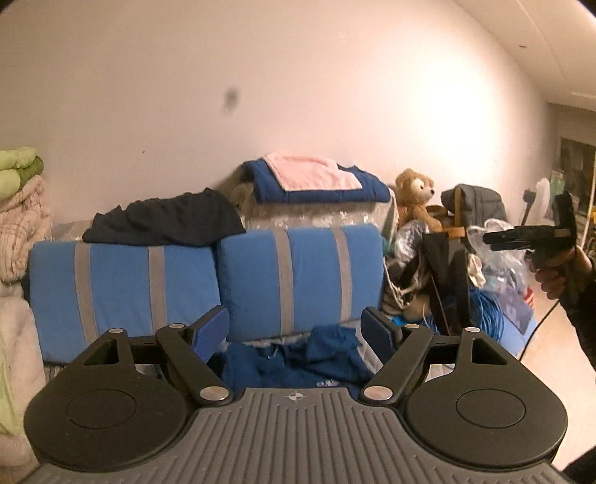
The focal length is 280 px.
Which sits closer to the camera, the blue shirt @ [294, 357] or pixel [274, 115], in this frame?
the blue shirt @ [294, 357]

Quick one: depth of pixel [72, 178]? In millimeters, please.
713 millimeters

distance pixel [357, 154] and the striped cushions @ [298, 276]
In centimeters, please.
65.4 centimeters

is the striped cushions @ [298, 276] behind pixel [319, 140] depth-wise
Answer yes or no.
no

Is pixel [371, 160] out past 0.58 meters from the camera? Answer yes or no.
yes

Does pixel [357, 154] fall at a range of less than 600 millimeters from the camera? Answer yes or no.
no

